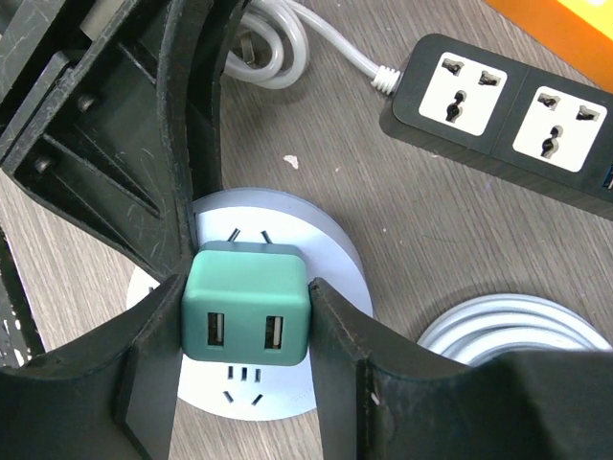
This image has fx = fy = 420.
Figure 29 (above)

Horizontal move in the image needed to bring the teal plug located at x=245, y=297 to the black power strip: right.
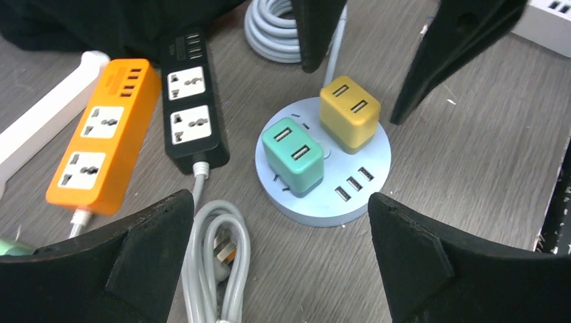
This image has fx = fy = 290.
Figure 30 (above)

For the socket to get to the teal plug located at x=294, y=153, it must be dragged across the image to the right.
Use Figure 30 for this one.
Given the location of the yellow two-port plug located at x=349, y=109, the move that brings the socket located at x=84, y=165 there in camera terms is 21.7cm to the right, 3.8cm up and 5.7cm back.
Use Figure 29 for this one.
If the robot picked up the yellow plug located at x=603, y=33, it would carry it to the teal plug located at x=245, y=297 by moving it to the left in the frame.
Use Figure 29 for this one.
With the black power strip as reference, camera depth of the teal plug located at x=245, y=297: closer.
